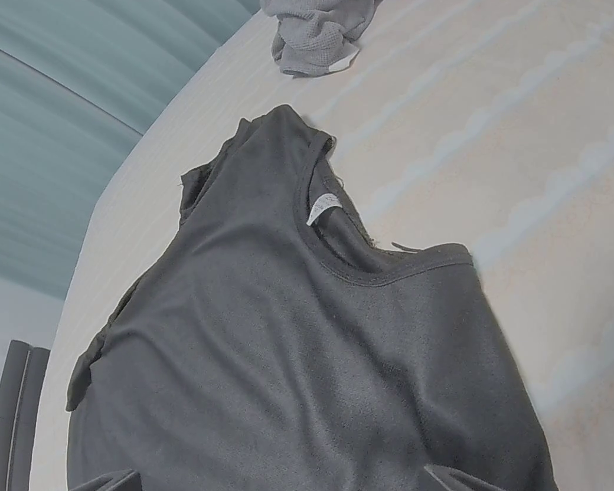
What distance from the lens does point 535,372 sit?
0.110 m

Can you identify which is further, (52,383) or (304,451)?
(52,383)

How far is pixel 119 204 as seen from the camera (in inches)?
32.35

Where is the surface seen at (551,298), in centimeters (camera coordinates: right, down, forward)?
(11.4, 1.8, 12.2)

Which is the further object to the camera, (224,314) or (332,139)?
(332,139)

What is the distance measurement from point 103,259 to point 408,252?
0.736m

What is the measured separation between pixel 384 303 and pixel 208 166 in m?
0.341

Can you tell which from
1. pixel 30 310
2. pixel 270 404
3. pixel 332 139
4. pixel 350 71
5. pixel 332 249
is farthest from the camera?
pixel 30 310

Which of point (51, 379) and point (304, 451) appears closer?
point (304, 451)

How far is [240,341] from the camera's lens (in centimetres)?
22.2

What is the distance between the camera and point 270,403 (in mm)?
177

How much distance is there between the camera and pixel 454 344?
5.26 inches

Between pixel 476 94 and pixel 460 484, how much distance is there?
0.795 ft

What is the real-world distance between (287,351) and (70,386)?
46.3cm

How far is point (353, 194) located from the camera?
9.15 inches

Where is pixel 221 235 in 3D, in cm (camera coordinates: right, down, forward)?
(-8.8, -1.2, 31.4)

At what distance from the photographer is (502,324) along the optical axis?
130 millimetres

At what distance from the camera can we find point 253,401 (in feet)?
0.608

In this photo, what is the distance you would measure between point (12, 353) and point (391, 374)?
2.600 meters

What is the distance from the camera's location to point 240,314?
0.237m

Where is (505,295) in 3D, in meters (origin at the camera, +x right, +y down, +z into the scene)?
(0.097, 0.020, 0.136)

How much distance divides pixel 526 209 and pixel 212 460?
0.257 meters

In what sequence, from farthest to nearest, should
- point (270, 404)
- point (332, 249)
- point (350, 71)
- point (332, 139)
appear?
point (350, 71) > point (332, 139) > point (332, 249) > point (270, 404)
